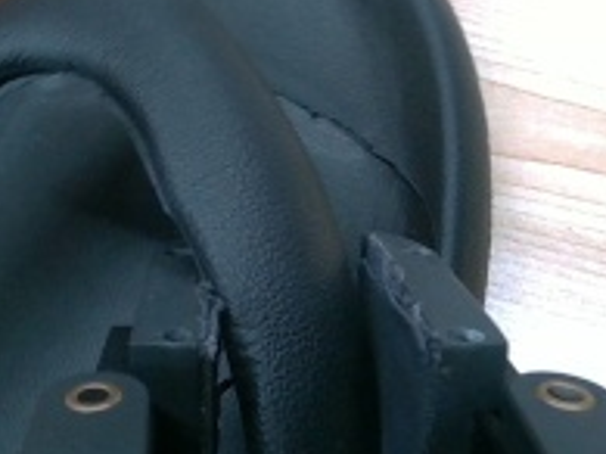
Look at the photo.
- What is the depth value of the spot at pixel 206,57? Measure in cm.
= 9.2
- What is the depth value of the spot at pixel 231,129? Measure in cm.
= 8.8
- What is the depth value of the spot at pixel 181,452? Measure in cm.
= 7.4
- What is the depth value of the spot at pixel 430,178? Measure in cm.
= 13.4
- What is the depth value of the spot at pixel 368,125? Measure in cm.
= 14.6
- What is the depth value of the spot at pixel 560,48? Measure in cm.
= 16.2
